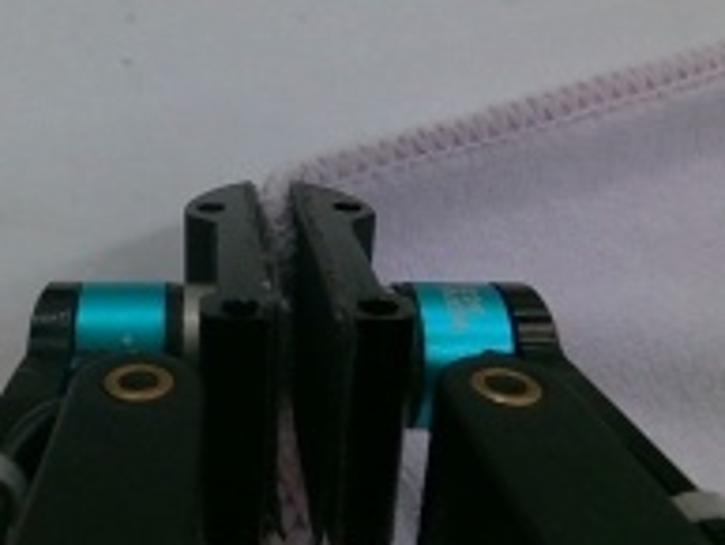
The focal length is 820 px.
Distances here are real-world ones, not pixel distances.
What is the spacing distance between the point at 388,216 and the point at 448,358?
3.2 cm

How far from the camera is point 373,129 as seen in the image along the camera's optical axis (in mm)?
129

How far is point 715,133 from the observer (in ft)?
0.487

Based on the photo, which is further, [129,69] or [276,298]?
[129,69]

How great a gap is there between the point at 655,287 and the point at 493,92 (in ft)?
0.131

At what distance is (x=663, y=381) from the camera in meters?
0.124

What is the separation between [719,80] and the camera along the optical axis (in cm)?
15.5

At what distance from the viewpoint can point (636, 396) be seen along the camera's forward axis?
0.401 ft

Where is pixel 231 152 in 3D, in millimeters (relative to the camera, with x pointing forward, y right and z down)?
(125, -21, -19)

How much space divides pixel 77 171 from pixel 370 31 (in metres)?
0.057

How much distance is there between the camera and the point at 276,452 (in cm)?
8.4

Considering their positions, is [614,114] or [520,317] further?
[614,114]

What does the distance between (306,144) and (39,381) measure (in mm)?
65

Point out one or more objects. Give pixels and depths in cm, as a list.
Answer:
- cloth [708,201]: 14.1 cm

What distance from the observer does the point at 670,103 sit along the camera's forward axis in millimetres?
150

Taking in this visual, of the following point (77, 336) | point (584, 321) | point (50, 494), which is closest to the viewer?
point (50, 494)

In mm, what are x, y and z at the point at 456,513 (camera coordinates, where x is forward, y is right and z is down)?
(73, 7, 20)

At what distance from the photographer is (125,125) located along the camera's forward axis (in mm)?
123
